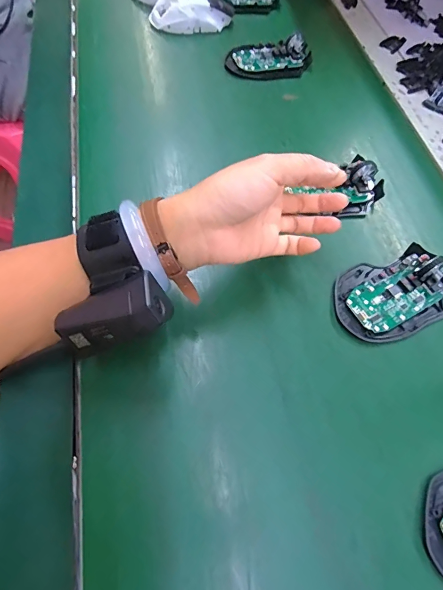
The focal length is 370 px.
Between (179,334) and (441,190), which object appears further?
(441,190)

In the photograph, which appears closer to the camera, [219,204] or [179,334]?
[219,204]

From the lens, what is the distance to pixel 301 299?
1.076 ft

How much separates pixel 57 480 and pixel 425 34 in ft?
2.453

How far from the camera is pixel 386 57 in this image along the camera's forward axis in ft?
1.747

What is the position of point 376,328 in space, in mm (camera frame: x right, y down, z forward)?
(130, 28, 311)

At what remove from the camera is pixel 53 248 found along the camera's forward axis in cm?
25.5

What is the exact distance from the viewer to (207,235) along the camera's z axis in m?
0.247

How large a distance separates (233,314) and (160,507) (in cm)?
15.6

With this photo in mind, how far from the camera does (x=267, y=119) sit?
0.462 metres

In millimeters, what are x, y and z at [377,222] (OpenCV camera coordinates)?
(158, -73, 377)

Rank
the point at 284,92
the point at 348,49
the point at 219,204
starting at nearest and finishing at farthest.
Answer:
the point at 219,204 < the point at 284,92 < the point at 348,49

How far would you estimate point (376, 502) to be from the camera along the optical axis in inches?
10.03

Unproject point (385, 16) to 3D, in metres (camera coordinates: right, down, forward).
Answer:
(0.260, -0.441, 0.590)

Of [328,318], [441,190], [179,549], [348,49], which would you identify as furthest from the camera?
[348,49]

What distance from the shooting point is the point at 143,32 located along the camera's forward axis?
0.518 m

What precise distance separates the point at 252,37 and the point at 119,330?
0.517 meters

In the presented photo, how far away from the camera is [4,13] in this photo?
69.9 cm

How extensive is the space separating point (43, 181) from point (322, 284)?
0.952 feet

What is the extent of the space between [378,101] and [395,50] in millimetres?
130

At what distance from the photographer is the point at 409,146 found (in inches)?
17.64

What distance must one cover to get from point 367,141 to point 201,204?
1.019 feet

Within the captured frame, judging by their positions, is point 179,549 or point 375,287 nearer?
point 179,549
